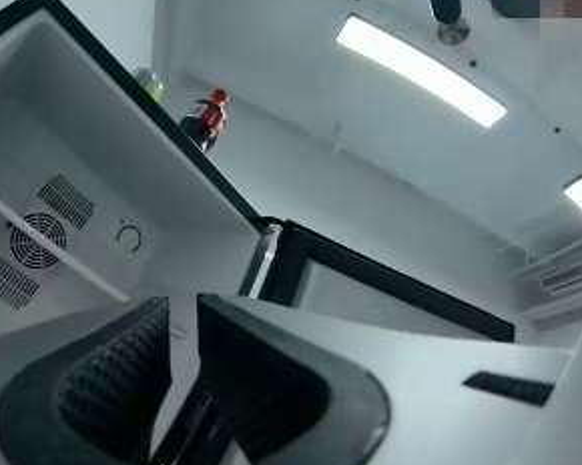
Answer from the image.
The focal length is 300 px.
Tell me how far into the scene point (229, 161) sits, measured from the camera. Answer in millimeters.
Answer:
2701
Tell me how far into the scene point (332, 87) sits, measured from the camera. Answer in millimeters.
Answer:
2447
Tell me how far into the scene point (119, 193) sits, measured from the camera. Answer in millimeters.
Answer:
429
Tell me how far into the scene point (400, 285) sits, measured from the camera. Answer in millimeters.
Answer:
436
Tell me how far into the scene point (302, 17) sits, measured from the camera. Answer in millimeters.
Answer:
1933
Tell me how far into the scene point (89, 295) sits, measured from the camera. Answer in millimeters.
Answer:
401
